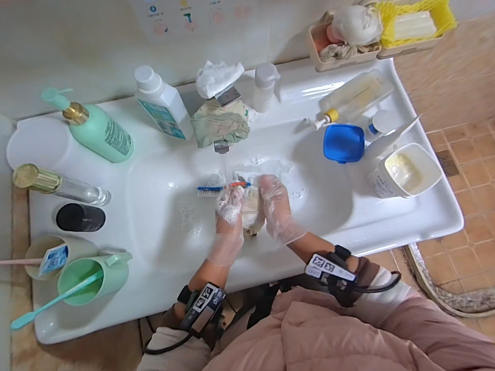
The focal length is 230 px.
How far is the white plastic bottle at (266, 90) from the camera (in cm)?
52.5
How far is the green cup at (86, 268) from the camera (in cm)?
45.1
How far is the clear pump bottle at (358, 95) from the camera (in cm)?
56.7
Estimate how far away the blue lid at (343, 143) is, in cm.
56.7
